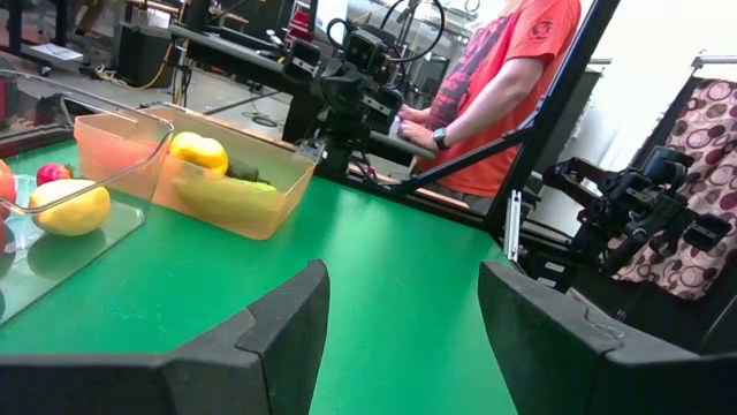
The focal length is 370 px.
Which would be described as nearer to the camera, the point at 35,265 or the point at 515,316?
the point at 515,316

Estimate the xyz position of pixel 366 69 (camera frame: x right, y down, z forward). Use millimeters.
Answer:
(-8, -212, 558)

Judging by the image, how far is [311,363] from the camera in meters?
0.086

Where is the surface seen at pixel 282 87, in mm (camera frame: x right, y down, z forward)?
(-247, -344, 1031)

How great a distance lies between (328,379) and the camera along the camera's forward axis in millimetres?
303

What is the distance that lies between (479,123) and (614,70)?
11.751ft

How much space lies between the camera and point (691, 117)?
2521 mm

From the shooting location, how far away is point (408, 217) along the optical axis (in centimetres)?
73.0

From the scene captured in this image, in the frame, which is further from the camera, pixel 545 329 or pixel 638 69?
pixel 638 69

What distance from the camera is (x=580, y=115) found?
3883mm

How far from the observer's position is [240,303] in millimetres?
346

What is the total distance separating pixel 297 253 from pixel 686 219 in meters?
0.647

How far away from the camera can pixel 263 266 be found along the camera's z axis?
412 mm

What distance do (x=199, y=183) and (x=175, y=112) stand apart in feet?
0.749

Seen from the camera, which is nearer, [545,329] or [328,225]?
[545,329]

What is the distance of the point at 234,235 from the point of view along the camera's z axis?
449 millimetres

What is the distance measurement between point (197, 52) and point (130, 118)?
608mm

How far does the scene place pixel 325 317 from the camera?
0.099 m

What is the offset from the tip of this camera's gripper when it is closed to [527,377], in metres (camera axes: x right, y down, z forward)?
(0.023, 0.016, -0.031)

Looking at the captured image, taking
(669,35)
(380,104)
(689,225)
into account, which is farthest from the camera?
(669,35)

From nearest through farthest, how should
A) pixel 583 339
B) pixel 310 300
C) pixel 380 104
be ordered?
1. pixel 583 339
2. pixel 310 300
3. pixel 380 104

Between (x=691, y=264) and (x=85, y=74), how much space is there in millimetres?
5385

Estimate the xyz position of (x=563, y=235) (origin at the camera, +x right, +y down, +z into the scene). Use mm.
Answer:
(491, 63, 950)

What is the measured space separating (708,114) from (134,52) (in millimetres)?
4746

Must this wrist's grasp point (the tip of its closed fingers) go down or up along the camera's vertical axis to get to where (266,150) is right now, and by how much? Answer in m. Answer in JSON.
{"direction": "up", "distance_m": 0.115}

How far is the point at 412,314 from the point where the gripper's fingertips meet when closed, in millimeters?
340

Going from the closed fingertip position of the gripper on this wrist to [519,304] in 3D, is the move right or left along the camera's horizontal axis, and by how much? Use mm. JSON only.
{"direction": "right", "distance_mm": 22}
